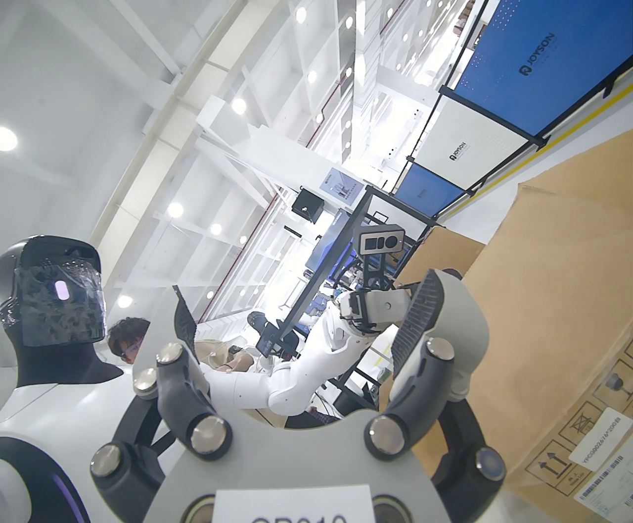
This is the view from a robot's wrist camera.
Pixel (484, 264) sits 0.404 metres from the camera.
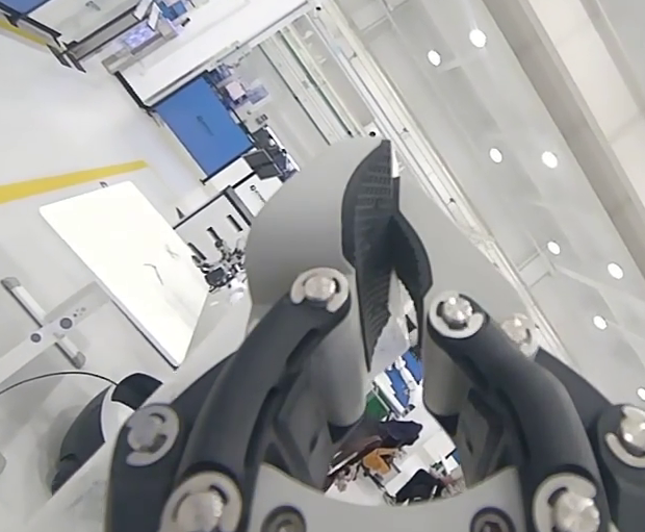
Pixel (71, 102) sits 4.669 metres from the camera.
